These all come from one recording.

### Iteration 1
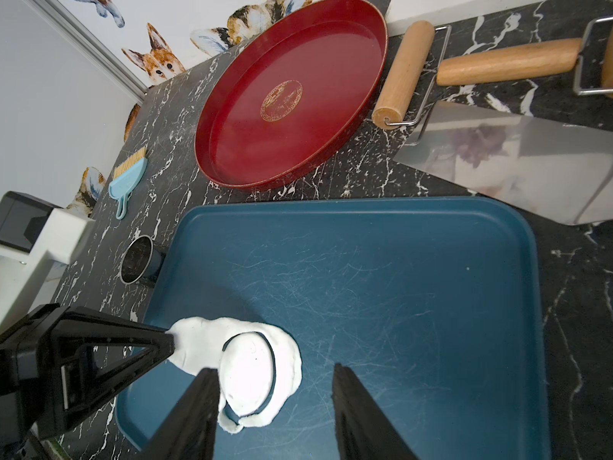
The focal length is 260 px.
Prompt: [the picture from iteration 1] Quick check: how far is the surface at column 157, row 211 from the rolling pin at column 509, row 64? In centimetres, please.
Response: 48.1 cm

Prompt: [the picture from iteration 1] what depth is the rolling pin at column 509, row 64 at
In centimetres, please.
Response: 23.8 cm


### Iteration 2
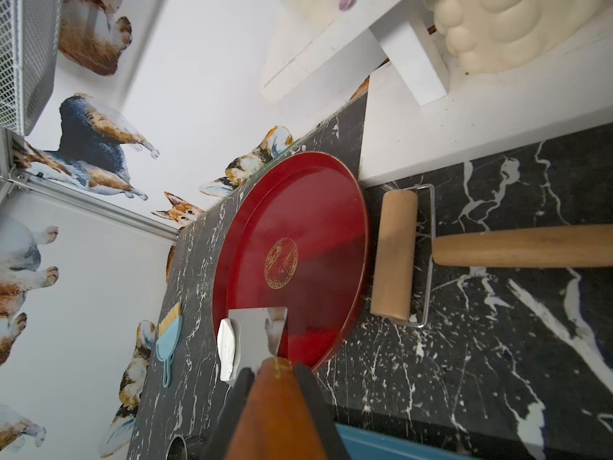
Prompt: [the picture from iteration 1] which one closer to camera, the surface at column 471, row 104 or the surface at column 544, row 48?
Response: The surface at column 544, row 48

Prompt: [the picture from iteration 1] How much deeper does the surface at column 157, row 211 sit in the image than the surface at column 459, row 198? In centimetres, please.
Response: 20.8 cm

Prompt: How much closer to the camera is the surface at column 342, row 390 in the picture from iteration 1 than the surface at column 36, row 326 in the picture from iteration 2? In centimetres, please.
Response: 43.7 cm

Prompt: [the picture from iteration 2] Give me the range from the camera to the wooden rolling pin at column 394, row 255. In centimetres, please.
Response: 22.9 cm

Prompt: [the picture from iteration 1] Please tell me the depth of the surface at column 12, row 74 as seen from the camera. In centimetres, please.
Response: 47.9 cm

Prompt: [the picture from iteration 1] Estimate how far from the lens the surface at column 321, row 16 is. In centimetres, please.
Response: 40.0 cm

